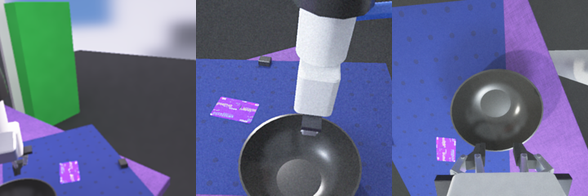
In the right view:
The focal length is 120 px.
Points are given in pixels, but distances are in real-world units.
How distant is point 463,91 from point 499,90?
8.4 cm

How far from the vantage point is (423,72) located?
0.872ft

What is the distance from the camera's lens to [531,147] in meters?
0.347

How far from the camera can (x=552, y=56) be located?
0.445 metres

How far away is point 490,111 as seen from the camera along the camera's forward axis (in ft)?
0.975

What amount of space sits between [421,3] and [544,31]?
0.791 m

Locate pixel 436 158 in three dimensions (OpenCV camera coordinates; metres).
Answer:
(-0.159, 0.181, 0.358)

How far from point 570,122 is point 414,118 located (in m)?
0.410

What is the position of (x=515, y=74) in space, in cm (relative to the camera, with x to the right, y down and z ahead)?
(4.7, -4.3, 22.2)

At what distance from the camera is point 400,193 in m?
1.372

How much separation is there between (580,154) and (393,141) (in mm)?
546

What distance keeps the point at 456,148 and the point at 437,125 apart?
0.089 meters

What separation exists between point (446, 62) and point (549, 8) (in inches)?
32.71

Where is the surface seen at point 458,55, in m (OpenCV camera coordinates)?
(-0.067, -0.090, 0.253)

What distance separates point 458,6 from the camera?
222 millimetres

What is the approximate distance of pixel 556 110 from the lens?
30.4 centimetres

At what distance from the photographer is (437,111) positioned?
301 millimetres

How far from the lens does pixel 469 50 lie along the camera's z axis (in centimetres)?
25.0
